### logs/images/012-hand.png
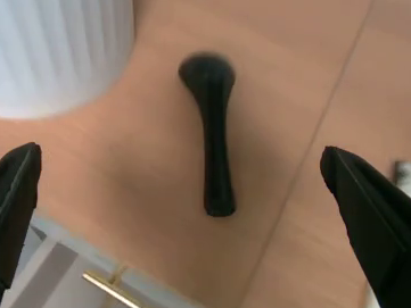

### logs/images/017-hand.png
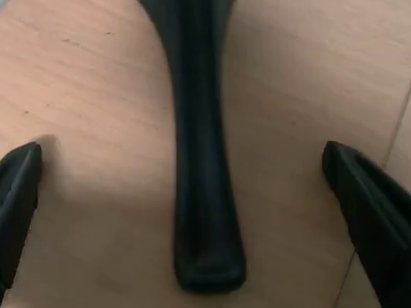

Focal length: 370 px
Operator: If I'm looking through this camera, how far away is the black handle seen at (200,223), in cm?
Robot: 11.8 centimeters.
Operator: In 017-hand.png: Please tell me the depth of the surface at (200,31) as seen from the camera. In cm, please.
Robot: 13.1 centimeters.
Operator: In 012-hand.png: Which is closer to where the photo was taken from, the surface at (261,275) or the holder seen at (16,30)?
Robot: The holder seen at (16,30).
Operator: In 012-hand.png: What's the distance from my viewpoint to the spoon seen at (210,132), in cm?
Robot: 26.5 centimeters.
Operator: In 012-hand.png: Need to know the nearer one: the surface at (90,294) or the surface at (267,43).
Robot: The surface at (267,43).
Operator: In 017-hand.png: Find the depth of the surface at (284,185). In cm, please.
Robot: 13.3 centimeters.
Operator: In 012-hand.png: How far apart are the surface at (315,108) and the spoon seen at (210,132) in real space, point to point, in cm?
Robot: 9.6 centimeters.
